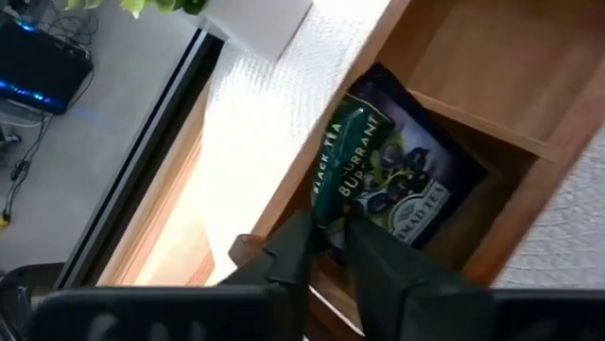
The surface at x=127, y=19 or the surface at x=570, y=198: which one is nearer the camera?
The surface at x=570, y=198.
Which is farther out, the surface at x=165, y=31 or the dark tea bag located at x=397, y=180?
The surface at x=165, y=31.
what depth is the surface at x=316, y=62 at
188 mm.
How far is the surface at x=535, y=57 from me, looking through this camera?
129 mm.
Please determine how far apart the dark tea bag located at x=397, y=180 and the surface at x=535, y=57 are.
91 mm.
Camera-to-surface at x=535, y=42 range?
130 mm.
